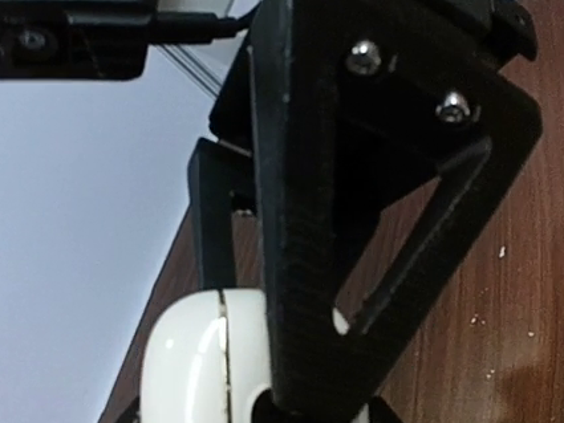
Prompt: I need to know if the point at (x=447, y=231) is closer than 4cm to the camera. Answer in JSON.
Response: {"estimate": false}

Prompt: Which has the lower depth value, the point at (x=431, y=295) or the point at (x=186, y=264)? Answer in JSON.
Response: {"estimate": "point at (x=431, y=295)"}

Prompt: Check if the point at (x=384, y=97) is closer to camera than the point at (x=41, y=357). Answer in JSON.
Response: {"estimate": true}

